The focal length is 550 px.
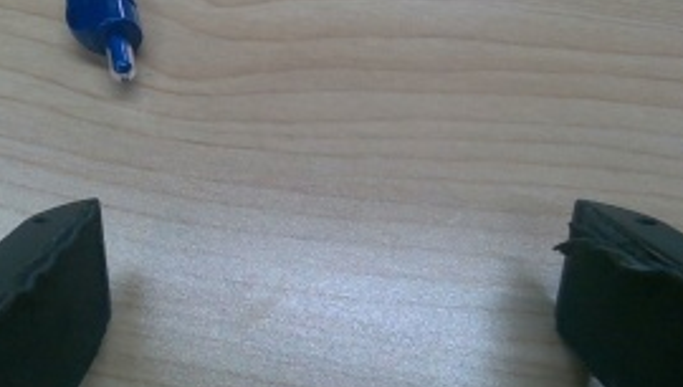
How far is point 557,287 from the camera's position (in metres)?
0.11

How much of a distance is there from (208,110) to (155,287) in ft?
0.14

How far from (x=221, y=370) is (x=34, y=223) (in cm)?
4.1

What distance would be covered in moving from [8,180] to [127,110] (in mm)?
29

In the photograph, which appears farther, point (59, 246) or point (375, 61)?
point (375, 61)

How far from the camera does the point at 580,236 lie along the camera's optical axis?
0.09 meters

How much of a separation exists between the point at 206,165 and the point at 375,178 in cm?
3.6

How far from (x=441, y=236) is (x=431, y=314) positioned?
16 mm

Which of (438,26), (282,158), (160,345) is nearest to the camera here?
(160,345)

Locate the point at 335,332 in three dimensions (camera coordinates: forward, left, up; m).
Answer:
(0.101, 0.001, -0.026)

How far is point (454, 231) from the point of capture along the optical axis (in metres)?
0.11

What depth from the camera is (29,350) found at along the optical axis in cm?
6.2

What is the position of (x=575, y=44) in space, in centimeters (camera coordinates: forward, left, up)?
(14.0, -5.6, 3.6)

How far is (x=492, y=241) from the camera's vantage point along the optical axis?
0.11 metres

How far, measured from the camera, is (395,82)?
5.09 inches

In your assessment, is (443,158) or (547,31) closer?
(443,158)

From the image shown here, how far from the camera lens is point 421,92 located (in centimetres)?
12.9

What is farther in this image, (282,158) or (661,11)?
(661,11)

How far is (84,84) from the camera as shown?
121 millimetres

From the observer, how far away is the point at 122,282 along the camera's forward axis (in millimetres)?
101

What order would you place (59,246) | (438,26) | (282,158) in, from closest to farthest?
(59,246) → (282,158) → (438,26)

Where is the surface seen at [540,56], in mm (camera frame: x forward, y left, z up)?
(137, -47, 33)
